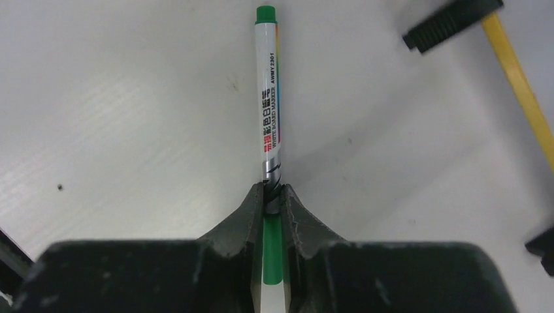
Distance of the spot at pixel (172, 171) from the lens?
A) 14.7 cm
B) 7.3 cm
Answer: A) 14.7 cm
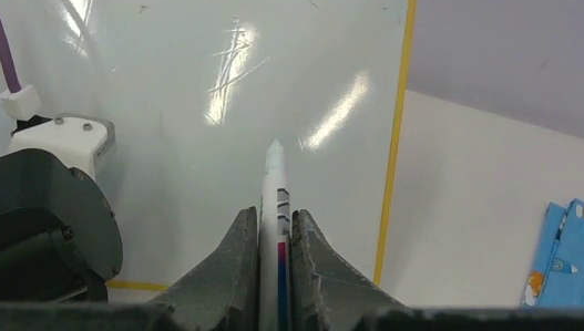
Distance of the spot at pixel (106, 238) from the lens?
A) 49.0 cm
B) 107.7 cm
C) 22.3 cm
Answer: C) 22.3 cm
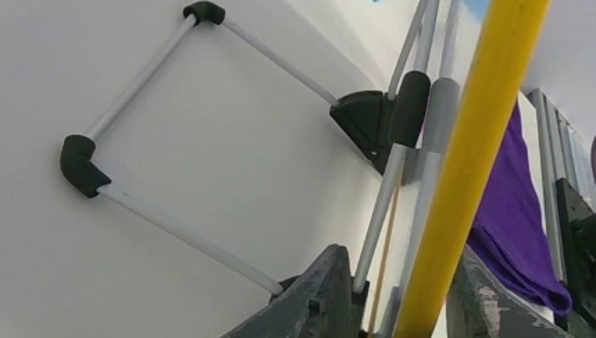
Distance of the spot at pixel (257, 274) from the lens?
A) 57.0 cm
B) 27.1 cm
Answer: B) 27.1 cm
